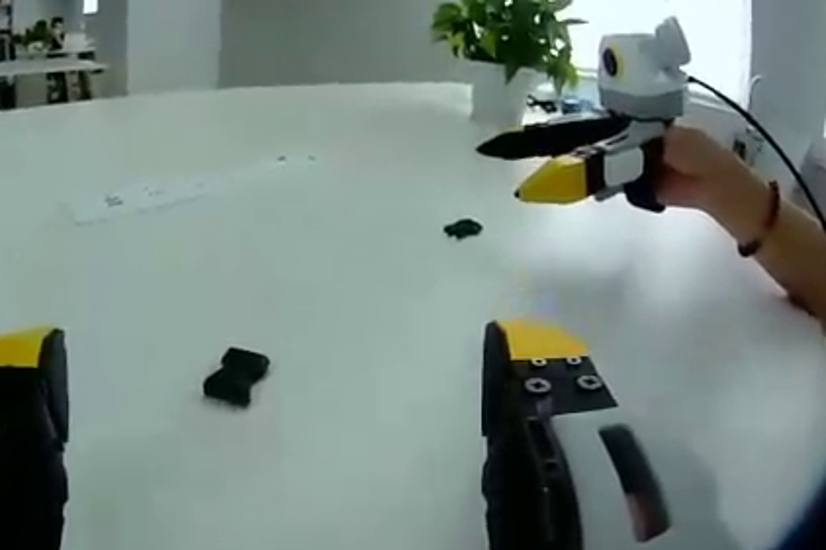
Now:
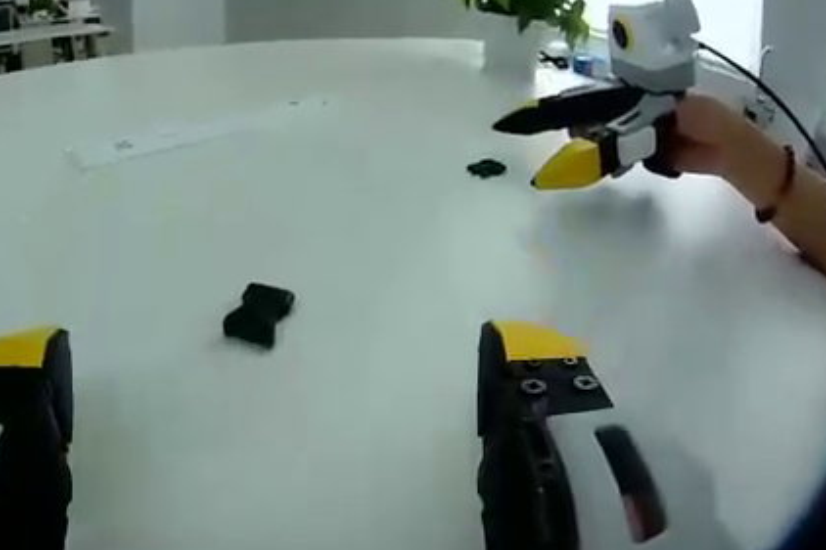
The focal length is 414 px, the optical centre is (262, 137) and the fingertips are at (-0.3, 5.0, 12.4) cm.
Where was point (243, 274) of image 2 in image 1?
[223, 338]
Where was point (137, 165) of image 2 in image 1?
[127, 221]
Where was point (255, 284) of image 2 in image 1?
[234, 349]
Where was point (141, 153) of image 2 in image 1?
[131, 211]
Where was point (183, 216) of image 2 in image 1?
[169, 278]
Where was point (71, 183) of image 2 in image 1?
[62, 232]
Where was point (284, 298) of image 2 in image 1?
[260, 362]
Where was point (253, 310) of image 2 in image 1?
[231, 373]
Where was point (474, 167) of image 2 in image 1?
[451, 228]
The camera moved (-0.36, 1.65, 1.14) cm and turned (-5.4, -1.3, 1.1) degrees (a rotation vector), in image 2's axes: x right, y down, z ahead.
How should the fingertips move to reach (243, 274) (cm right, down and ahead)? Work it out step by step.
Same point in image 1: (223, 338)
Lens distortion: too large to triangulate
Depth ≈ 17.5 cm
Right of the camera ≈ -0.8 cm
Down from the camera ≈ 6.0 cm
From the fingertips = (right, down, depth) - fingertips = (-0.8, 6.0, 17.5) - (-0.3, 5.0, 12.4) = (-0.5, 1.0, 5.1) cm
If I closed now, would that point be between the fingertips? no
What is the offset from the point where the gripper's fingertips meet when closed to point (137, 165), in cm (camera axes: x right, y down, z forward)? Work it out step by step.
Same point in image 1: (127, 221)
Lens distortion: too large to triangulate
Depth ≈ 28.5 cm
Right of the camera ≈ -8.8 cm
Down from the camera ≈ 2.0 cm
From the fingertips = (right, down, depth) - fingertips = (-8.8, 2.0, 28.5) - (-0.3, 5.0, 12.4) = (-8.5, -3.0, 16.1) cm
If I closed now, would that point be between the fingertips? no
